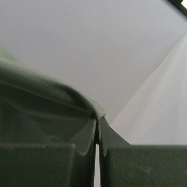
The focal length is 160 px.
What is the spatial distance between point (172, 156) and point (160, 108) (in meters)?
0.59

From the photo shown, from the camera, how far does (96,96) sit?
30.71 inches

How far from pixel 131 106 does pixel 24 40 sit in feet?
1.82

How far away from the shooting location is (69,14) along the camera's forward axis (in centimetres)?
67.1

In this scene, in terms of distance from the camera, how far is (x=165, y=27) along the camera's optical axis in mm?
692

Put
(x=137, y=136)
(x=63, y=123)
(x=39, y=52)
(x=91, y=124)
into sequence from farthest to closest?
1. (x=39, y=52)
2. (x=137, y=136)
3. (x=63, y=123)
4. (x=91, y=124)

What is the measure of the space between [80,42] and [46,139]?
1.961ft

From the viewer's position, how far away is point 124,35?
70.1cm

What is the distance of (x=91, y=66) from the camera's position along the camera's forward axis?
73.6 centimetres

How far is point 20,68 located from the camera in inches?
5.17

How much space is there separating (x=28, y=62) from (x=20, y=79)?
2.122 ft

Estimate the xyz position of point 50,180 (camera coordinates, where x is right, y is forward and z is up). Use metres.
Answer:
(-0.008, 0.029, -0.016)

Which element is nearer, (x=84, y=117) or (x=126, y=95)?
(x=84, y=117)

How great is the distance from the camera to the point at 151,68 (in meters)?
0.75

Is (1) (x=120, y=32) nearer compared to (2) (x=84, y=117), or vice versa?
(2) (x=84, y=117)

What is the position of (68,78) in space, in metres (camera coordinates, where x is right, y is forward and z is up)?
(-0.116, 0.751, 0.067)

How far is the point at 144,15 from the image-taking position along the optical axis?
2.221 feet
